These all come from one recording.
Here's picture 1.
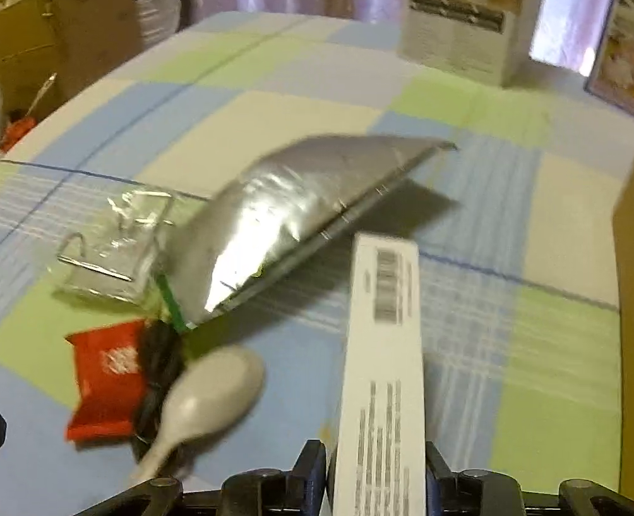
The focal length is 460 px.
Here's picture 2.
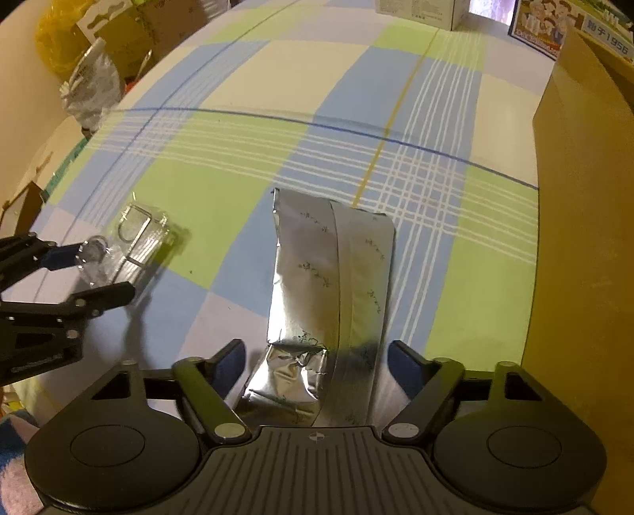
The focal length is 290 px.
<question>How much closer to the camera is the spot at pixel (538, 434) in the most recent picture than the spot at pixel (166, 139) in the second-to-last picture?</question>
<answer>347 mm.</answer>
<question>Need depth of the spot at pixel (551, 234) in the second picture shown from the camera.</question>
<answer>Around 153 mm.</answer>
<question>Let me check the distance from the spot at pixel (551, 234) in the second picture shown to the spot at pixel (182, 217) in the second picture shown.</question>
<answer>Around 278 mm.</answer>
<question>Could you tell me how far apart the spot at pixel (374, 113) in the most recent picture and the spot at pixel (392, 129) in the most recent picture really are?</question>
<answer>Around 28 mm.</answer>
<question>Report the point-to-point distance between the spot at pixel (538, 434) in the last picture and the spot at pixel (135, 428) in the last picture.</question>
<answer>Around 91 mm.</answer>
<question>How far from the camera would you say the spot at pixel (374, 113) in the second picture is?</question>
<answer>Around 239 mm.</answer>
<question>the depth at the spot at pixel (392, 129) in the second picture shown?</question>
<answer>Around 229 mm.</answer>
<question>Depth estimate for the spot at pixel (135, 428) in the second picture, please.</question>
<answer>Around 50 mm.</answer>
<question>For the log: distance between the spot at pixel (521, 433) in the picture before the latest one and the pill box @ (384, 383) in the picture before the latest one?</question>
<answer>Around 115 mm.</answer>
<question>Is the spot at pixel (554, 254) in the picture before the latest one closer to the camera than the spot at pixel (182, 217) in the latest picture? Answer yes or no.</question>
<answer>No.</answer>
